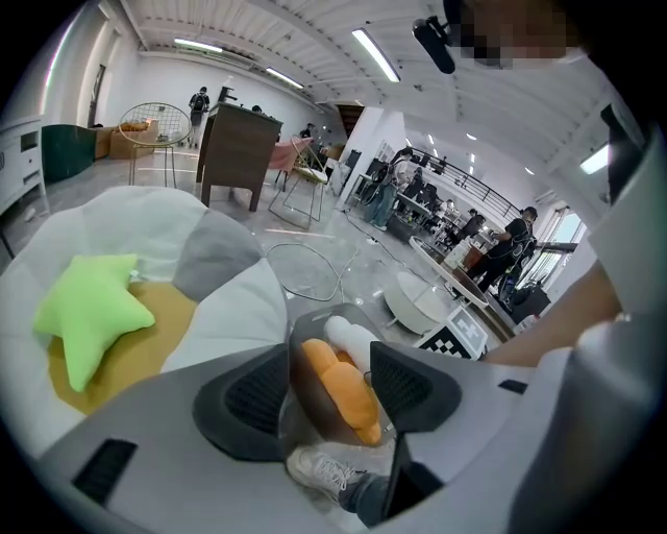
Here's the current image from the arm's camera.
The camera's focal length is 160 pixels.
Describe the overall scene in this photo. The view shows a large indoor room with a white ceiling, strip lights and a shiny grey floor, where several people are standing or working in the background. In the foreground, two dark gripper jaws are near a grey container holding orange and white soft items, beside a large padded cushion in white, grey and yellow.
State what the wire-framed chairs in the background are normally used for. They are normally used for sitting on.
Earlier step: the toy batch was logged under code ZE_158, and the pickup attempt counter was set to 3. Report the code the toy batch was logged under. The toy batch was logged under code ZE_158.
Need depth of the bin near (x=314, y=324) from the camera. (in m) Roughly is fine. 0.4
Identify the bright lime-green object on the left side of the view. It is a soft, star-shaped plush or cushion.
